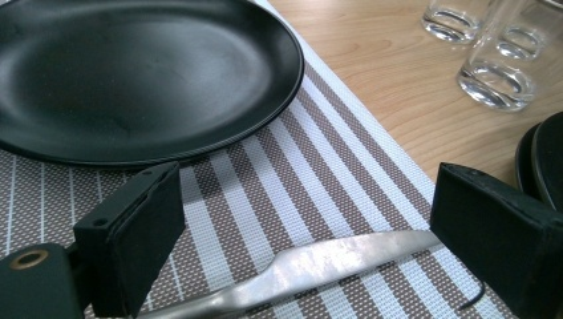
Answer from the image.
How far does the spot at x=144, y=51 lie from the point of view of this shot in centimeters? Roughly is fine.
The camera is 22 centimetres from the spot at x=144, y=51.
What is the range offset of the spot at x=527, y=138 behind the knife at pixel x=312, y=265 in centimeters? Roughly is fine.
Something like 4 centimetres.
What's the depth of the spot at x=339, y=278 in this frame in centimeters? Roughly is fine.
About 14 centimetres from the camera.
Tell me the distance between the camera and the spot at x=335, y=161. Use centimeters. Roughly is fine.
That's 19 centimetres.
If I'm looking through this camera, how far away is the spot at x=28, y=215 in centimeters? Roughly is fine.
Maybe 14 centimetres.
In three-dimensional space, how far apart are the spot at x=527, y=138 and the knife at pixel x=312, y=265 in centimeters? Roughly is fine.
About 16 centimetres.
